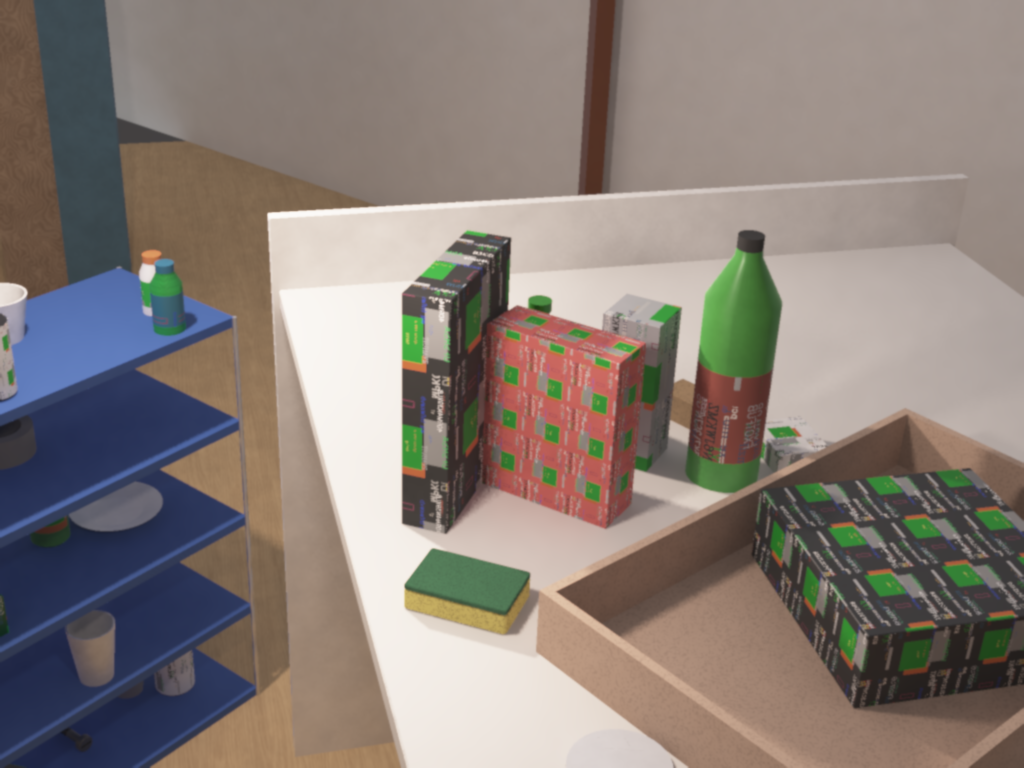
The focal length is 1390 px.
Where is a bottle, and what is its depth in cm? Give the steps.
Position in the image: (734, 371)
Opposite edges: (716, 491), (753, 230)
Size in pixels = sqrt((753 - 716)**2 + (491 - 230)**2) = 264 px
Physical size ~ 31.8 cm
Distance from the camera = focal length * physical size / size in pixels = 1390 * 31.8 / 264 = 167.4 cm
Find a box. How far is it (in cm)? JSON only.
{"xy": [900, 581], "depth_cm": 134.9}
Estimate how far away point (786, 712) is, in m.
1.306
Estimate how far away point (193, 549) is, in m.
2.416
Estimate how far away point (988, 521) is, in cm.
145.0
